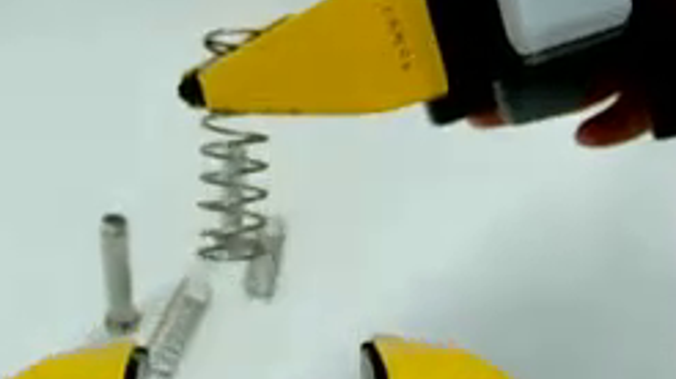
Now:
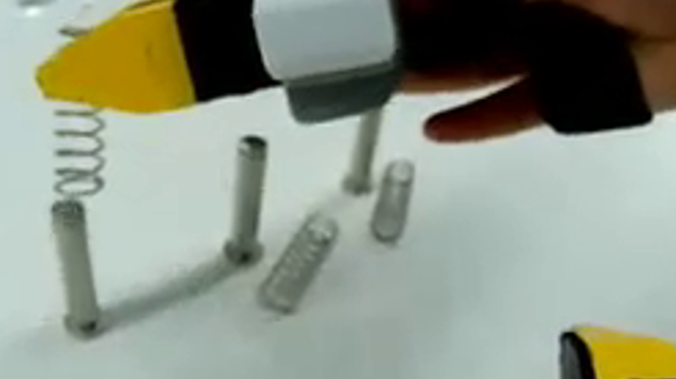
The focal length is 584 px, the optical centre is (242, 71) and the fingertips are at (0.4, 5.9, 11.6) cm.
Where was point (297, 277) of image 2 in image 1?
[175, 342]
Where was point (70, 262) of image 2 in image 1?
out of view
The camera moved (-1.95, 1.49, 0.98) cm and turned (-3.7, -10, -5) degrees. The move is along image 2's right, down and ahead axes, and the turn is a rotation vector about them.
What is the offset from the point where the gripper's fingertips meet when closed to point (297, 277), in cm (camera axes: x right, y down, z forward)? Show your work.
Match in image 1: (175, 342)
Lens distortion: too large to triangulate
Estimated depth: about 22.6 cm
Right of the camera: about 2.2 cm
Down from the camera: about 8.4 cm
Offset = (right, down, depth) - fingertips = (2.2, 8.4, 22.6) - (0.4, 5.9, 11.6) = (1.8, 2.5, 11.0) cm
Between the fingers? no
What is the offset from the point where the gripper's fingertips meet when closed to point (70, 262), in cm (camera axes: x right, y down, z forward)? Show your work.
Match in image 1: out of view, so can't triangulate
Estimated depth: about 18.0 cm
Right of the camera: about -5.7 cm
Down from the camera: about 6.3 cm
Offset = (right, down, depth) - fingertips = (-5.7, 6.3, 18.0) - (0.4, 5.9, 11.6) = (-6.1, 0.4, 6.4) cm
Between the fingers? no
